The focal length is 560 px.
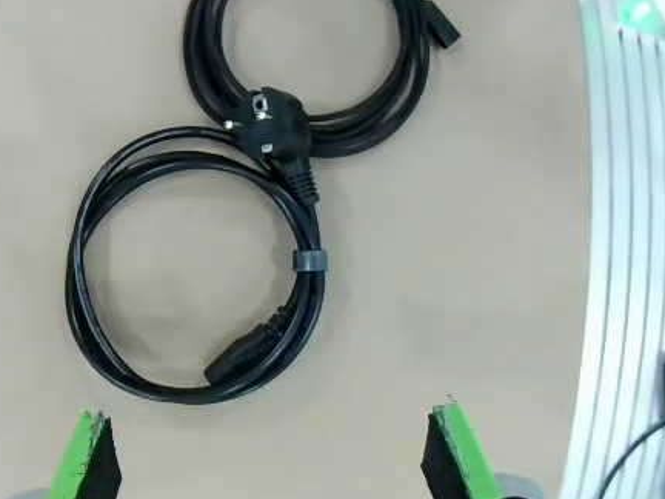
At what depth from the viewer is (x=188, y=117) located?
31.7 centimetres

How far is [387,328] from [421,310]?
24 mm

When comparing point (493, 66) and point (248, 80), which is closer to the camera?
point (248, 80)

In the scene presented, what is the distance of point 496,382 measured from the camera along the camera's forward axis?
13.81 inches

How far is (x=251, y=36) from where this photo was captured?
1.066 feet

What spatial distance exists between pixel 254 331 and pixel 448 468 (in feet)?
0.666

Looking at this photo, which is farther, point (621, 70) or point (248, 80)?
point (621, 70)

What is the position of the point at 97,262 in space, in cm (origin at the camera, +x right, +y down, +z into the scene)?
(-13.6, 0.7, 30.5)

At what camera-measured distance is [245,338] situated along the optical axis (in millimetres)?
311

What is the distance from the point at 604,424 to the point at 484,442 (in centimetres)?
27.7

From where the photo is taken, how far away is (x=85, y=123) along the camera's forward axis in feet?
1.000

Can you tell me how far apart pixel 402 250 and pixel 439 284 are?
1.26 inches

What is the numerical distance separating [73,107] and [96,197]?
6.2 cm

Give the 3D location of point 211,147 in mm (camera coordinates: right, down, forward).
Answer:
(-70, -61, 319)

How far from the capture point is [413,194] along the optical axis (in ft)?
1.121

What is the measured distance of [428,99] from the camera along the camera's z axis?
345mm

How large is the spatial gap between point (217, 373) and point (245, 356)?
0.019 metres

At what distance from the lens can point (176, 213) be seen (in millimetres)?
314

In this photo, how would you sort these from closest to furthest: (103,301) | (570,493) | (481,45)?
(103,301) < (481,45) < (570,493)

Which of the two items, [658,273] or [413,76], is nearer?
[413,76]

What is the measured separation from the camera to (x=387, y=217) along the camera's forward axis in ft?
1.109

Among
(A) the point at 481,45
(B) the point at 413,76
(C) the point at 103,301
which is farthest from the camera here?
(A) the point at 481,45

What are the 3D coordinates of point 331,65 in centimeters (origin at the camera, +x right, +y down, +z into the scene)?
(0.1, -11.4, 33.4)
